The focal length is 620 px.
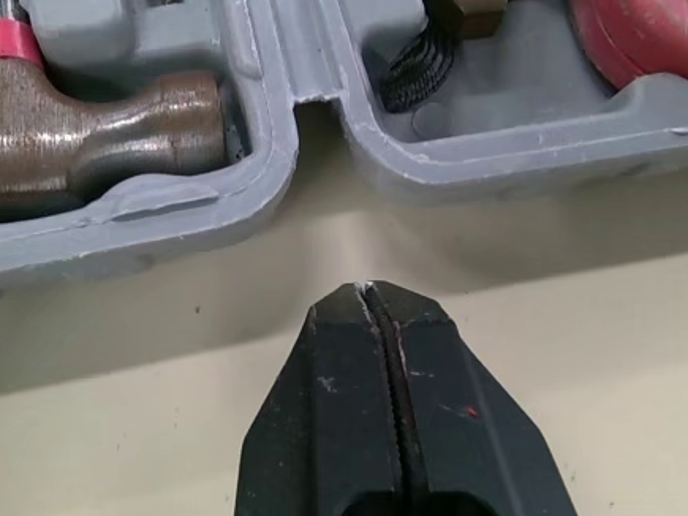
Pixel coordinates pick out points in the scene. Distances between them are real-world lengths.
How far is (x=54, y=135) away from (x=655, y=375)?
11.0 cm

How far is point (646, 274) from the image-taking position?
11.6cm

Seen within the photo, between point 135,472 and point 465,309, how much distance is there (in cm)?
6.2

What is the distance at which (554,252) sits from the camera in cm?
11.4

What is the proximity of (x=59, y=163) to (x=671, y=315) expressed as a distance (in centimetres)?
10.9

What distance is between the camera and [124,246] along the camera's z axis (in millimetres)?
92

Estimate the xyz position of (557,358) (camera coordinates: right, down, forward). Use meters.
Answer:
(0.037, 0.018, 0.110)

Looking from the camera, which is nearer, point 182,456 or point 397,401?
point 397,401

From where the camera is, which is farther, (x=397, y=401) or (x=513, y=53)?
(x=513, y=53)

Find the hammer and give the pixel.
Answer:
[13,151]

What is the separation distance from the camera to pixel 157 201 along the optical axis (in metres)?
0.094

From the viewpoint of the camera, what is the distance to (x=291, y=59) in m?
0.103

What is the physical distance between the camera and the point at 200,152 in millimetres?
99

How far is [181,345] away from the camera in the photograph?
4.11 inches

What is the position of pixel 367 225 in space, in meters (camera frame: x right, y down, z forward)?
(0.004, -0.006, 0.112)

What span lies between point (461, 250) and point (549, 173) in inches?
0.81

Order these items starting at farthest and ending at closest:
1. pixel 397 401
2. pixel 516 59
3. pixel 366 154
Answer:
pixel 516 59 > pixel 366 154 > pixel 397 401

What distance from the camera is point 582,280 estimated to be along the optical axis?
0.114 m
